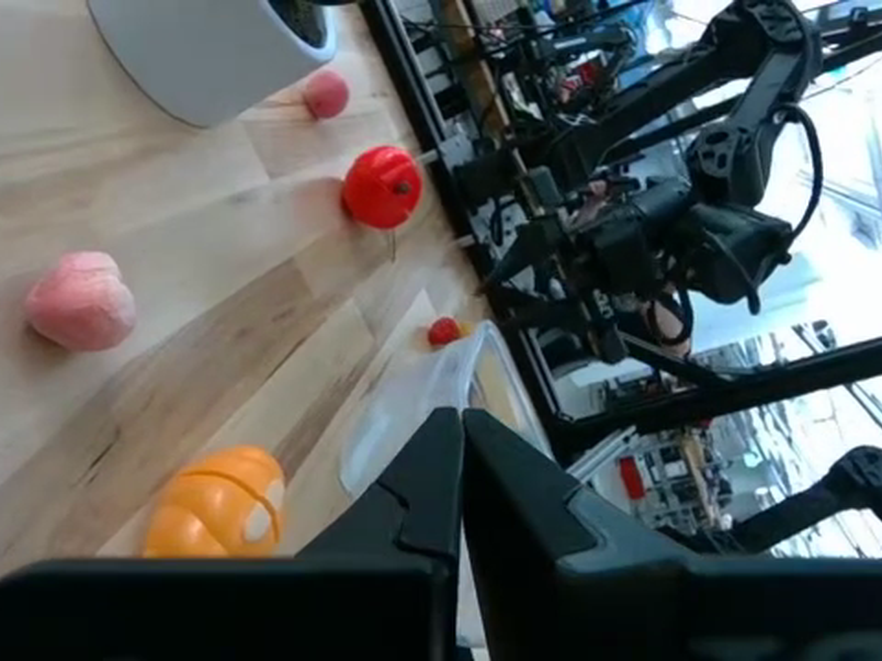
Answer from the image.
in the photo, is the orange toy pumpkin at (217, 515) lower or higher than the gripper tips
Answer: Lower.
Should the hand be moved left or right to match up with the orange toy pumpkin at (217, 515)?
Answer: Left.
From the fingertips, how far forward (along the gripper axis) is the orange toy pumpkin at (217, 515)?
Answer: 0.070 meters.
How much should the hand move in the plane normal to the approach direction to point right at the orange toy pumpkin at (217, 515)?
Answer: Left 0.077 meters, then down 0.070 meters.
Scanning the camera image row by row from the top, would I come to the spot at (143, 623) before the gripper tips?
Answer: No.
